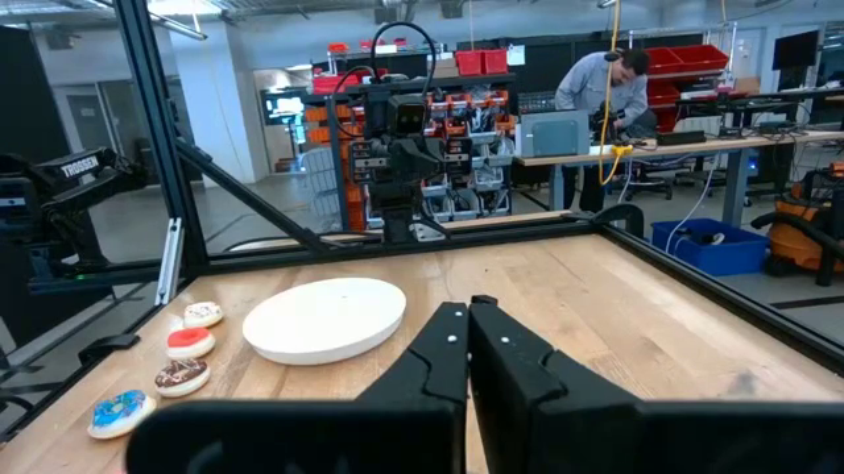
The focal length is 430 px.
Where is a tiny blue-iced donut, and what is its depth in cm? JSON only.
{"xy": [121, 412], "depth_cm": 37.0}
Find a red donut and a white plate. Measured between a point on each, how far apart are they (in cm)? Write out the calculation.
Red donut: pixel (182, 337), depth ≈ 48.6 cm
White plate: pixel (326, 320), depth ≈ 51.3 cm
Difference in the image plane ≈ 16.1 cm
Depth difference = 51.3 - 48.6 = 2.7 cm
Distance = √(difference in the image plane² + depth difference²) = √(16.1² + 2.7²) = 16.3 cm
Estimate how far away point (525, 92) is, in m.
3.652
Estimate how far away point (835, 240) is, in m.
1.920
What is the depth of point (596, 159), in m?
2.059
